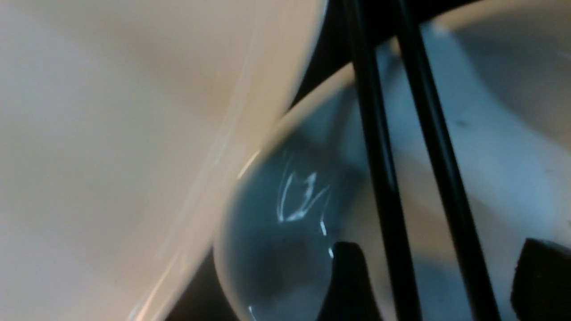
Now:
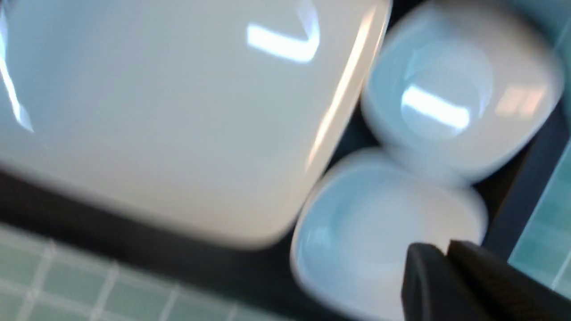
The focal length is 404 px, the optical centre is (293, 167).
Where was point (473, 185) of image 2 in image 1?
out of view
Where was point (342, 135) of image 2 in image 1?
[190, 281]
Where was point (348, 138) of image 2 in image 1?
[209, 283]
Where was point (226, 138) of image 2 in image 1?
out of view
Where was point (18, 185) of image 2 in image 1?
out of view
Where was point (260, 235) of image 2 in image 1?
out of view
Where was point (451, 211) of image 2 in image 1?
out of view
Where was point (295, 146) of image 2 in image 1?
[88, 283]
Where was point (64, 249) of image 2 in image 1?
out of view
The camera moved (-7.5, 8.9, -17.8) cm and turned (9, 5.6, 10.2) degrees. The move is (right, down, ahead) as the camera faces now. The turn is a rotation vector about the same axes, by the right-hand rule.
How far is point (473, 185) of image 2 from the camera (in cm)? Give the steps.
Same point in image 1: out of view, so can't triangulate
Depth by eye: about 31.5 cm
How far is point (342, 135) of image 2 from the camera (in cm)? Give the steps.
Same point in image 1: (190, 281)
Lens distortion: small
Without the rotation = (190, 281) rotated by (-9, -5.6, -10.2) degrees = (169, 380)
Parallax in y = 380 - 135 = 245 px
Pixels from centre = 380 - 167 = 213 px
Depth = (focal length * move down - pixels from centre * move ahead) / parallax = (404 * 8.9 - 213 * (-17.8)) / 245 = (3595.6 - (-3791.4)) / 245 = 7387 / 245 = 30.2 cm
